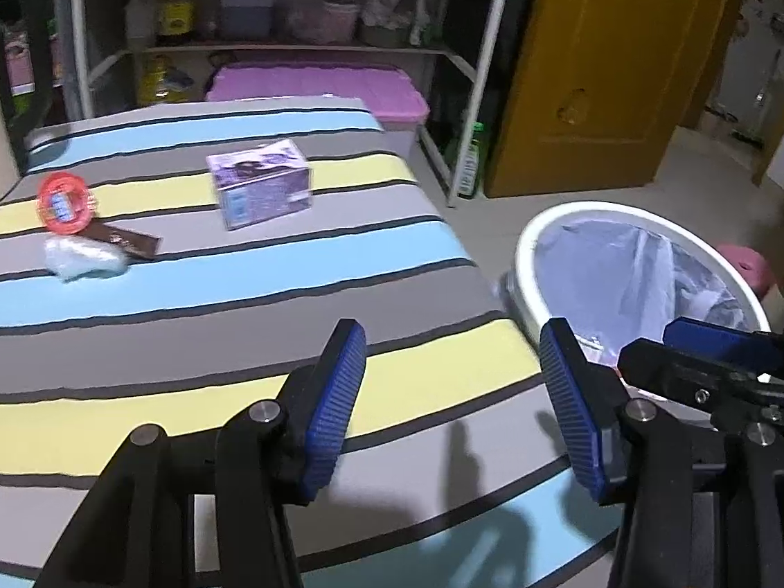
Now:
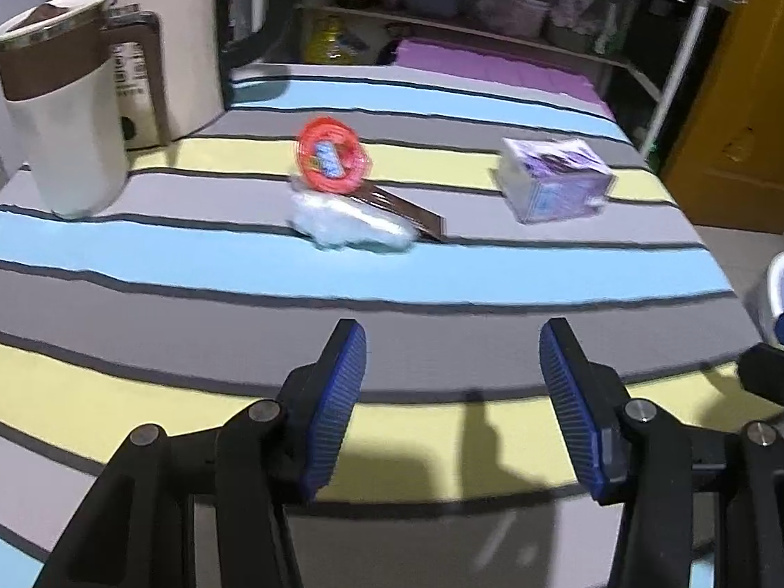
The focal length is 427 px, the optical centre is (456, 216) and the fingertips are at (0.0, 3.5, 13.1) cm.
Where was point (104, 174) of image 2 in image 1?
out of view
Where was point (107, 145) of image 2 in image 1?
out of view
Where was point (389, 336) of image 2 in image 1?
[101, 345]
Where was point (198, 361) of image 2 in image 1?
out of view
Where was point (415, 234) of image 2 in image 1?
[126, 257]
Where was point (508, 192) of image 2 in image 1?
[221, 203]
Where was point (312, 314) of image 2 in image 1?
[55, 334]
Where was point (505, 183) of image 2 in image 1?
[219, 196]
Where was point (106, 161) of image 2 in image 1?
out of view
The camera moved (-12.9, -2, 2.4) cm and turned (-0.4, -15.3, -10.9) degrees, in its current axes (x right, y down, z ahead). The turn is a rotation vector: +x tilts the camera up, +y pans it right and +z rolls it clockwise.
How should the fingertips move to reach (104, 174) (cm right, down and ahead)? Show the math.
Match in image 1: out of view, so can't triangulate
Depth ≈ 20.5 cm
Right of the camera ≈ -22.8 cm
Down from the camera ≈ -2.7 cm
Offset = (right, down, depth) - fingertips = (-22.8, -2.7, 20.5) - (0.0, 3.5, 13.1) = (-22.8, -6.2, 7.4) cm
Would closing now pinch that exact spot? no
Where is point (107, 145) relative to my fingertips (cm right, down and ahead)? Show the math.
Match in image 1: out of view, so can't triangulate
Depth ≈ 20.1 cm
Right of the camera ≈ -22.3 cm
Down from the camera ≈ -4.5 cm
Offset = (right, down, depth) - fingertips = (-22.3, -4.5, 20.1) - (0.0, 3.5, 13.1) = (-22.3, -8.0, 7.0) cm
Would closing now pinch that exact spot? no
